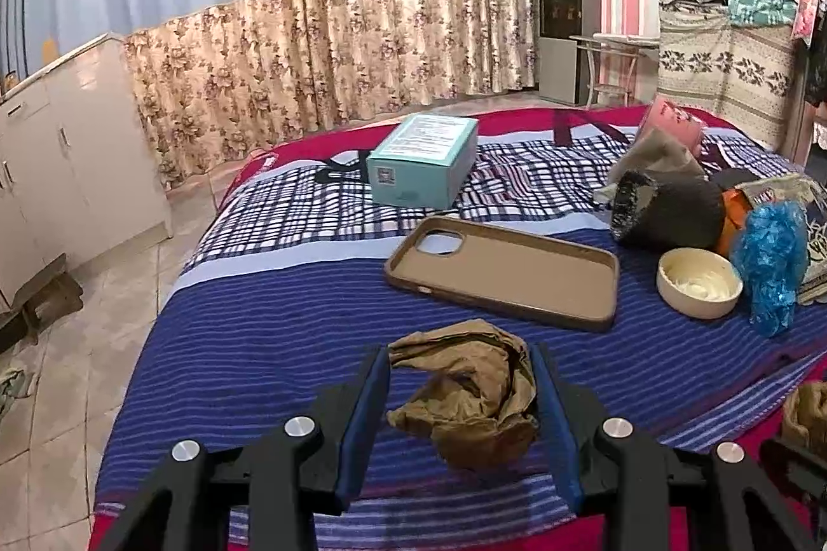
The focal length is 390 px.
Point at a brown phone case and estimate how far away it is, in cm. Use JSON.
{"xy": [505, 272], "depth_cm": 25.8}
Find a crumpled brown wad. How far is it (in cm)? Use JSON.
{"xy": [467, 393], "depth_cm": 11.2}
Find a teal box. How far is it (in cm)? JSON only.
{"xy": [426, 161], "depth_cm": 30.4}
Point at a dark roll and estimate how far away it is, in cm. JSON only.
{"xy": [667, 218], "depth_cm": 23.2}
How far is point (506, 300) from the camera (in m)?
0.226
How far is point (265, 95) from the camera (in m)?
1.892
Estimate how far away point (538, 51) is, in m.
2.700
